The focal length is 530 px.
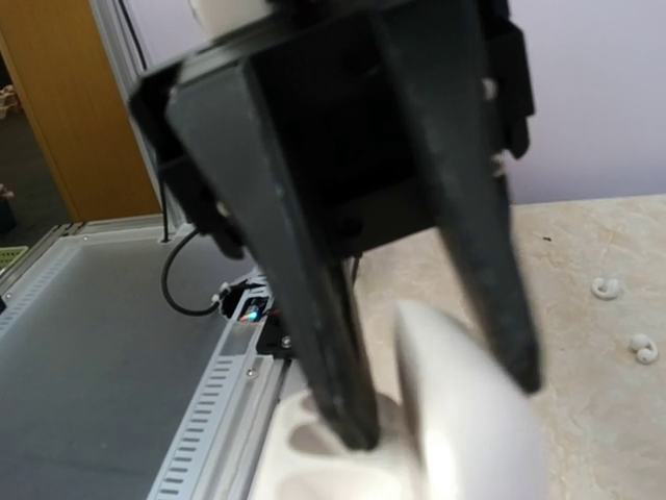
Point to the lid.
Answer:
[468,417]

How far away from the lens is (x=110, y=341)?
0.59 m

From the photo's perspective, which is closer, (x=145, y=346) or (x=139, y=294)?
(x=145, y=346)

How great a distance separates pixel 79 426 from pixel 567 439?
44.4 cm

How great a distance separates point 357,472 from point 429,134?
5.8 centimetres

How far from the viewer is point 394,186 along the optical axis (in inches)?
5.48

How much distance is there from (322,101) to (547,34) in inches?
23.43

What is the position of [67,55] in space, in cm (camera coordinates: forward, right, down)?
(131.3, -71.1, -53.0)

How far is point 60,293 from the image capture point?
712 millimetres

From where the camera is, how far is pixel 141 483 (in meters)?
0.41

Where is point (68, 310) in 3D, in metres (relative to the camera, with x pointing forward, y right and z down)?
(0.668, -0.349, 0.081)

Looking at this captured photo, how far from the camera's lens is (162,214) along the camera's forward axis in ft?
2.76

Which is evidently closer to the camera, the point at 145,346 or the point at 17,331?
the point at 145,346

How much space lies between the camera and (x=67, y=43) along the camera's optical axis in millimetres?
1292

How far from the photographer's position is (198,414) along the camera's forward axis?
0.47 metres

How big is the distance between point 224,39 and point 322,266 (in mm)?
75

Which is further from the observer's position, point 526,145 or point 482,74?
point 526,145

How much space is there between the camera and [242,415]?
1.509 ft
